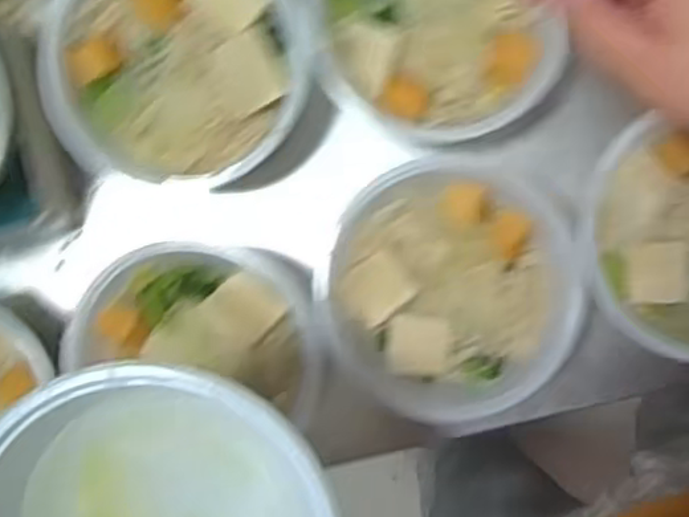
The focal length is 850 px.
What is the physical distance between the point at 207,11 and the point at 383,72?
121 millimetres

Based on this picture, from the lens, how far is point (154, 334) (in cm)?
57.8

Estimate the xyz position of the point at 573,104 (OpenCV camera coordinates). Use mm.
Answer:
(159, -106, 592)

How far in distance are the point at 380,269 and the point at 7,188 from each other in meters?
0.26

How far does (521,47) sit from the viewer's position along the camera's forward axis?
0.56 metres

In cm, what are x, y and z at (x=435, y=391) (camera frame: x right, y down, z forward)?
(6.3, 9.2, 57.8)

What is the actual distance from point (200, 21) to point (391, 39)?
0.12 metres

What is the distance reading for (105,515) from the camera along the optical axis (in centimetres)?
45.8

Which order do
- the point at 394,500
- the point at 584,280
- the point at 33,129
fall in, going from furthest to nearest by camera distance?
1. the point at 394,500
2. the point at 33,129
3. the point at 584,280

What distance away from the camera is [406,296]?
0.56m

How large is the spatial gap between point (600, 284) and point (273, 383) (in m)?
0.23

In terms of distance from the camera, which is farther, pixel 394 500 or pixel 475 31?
pixel 394 500

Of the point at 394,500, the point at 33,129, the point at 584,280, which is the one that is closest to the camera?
the point at 584,280

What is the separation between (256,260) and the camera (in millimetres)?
561

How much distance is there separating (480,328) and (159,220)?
0.49 m

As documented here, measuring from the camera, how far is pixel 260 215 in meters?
1.00

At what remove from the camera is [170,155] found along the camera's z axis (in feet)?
1.90

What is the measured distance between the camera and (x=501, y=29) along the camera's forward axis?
1.822 ft

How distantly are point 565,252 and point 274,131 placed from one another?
0.20m

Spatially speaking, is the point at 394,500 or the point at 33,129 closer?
the point at 33,129

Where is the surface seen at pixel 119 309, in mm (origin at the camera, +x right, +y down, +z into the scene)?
(-149, 35, 573)

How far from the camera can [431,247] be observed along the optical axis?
22.25 inches
